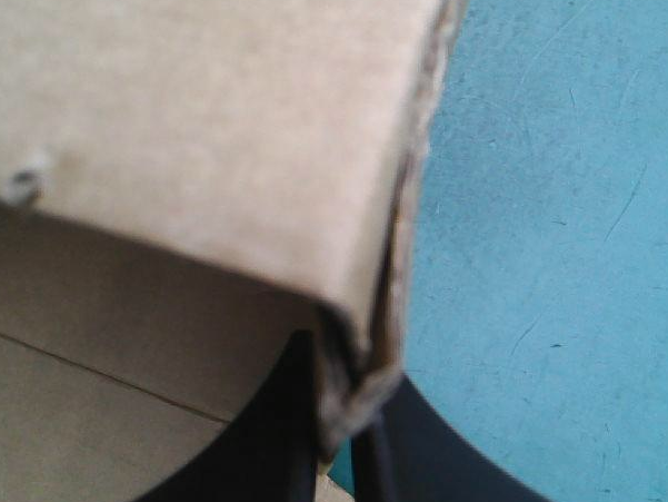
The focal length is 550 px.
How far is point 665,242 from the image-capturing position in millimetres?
257

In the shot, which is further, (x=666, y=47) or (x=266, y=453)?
(x=666, y=47)

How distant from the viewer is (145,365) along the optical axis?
0.766 ft

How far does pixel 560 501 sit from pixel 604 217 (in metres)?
0.126

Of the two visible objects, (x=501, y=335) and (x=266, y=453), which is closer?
(x=266, y=453)

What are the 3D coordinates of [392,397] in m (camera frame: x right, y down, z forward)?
(0.010, 0.024, 0.091)

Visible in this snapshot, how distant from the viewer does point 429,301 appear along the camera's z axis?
0.830 feet

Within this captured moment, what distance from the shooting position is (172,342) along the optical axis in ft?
0.769

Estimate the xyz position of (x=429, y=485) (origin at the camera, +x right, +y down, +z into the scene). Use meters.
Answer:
(0.011, 0.028, 0.067)

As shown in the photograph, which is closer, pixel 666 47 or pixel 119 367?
pixel 119 367

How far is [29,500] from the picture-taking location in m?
0.228

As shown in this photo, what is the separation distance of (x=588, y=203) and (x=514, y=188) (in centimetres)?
3.5

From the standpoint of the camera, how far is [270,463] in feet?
0.235

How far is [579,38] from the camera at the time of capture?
0.281m

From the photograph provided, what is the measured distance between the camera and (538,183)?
26.4 centimetres

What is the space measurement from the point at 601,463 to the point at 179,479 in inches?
8.75

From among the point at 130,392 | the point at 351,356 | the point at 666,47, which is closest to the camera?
the point at 351,356

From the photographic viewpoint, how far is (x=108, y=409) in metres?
0.232

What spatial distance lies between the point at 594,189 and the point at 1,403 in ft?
0.918

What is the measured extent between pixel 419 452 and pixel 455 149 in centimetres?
21.4

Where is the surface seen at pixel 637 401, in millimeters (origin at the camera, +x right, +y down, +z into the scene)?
(130, 64, 243)

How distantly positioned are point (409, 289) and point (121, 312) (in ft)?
0.415

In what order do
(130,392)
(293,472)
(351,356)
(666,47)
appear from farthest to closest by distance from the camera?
(666,47) > (130,392) > (351,356) > (293,472)
